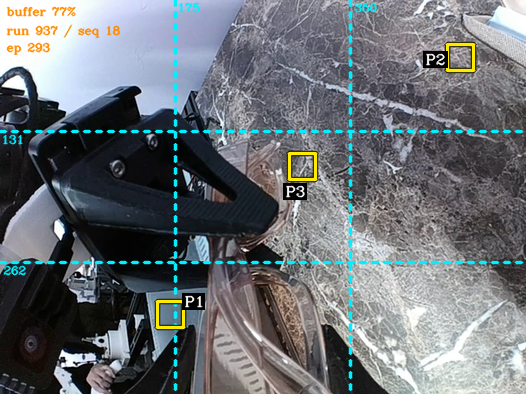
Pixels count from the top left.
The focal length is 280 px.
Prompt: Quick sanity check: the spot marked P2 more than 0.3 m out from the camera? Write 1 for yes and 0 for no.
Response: 0

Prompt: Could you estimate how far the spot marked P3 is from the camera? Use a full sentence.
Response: Along the camera's viewing axis, the spot marked P3 is 0.280 m out.

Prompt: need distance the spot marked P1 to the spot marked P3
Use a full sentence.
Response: The spot marked P1 and the spot marked P3 are 0.432 m apart.

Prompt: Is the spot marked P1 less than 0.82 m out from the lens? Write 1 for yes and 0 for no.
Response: 1

